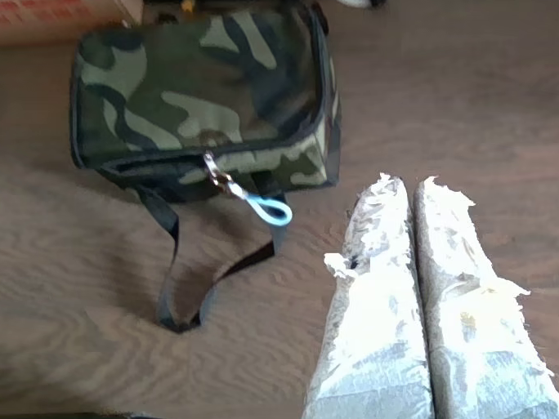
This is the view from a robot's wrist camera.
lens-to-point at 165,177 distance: 0.671 meters
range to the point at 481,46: 0.779 meters
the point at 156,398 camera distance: 0.705 meters
